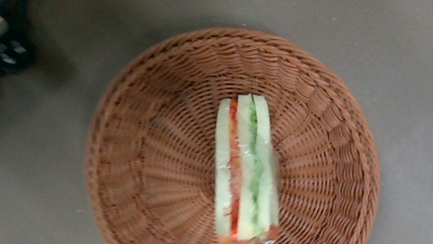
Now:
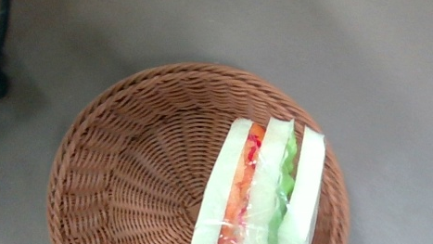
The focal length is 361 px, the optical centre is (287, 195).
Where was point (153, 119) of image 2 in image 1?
[182, 85]
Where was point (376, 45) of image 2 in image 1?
[411, 3]
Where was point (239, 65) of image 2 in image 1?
[268, 27]
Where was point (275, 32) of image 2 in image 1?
out of view
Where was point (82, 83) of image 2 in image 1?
[108, 48]
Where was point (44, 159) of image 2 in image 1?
[76, 127]
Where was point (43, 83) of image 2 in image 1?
[69, 50]
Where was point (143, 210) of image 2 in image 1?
[175, 176]
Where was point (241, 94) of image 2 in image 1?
[272, 59]
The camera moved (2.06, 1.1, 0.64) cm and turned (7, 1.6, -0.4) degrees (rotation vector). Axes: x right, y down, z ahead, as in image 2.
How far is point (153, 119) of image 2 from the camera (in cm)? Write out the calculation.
Same point in image 1: (182, 85)
Lens distortion: small
With the camera's turn undone = (182, 85) rotated by (-7, -1.6, 0.4) degrees = (175, 130)
Shift in x = 175 - 153 = 22 px
Pixels from centre = 175 - 287 = -112 px
Depth = (focal length · move right - pixels from centre · move ahead) / shift = (361 · 2.06 - (-112) · 0.64) / 22 = (743.66 - (-71.68)) / 22 = 815.34 / 22 = 37.1 cm
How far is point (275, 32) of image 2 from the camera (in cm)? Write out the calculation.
Same point in image 1: out of view, so can't triangulate
Depth ≈ 36.8 cm
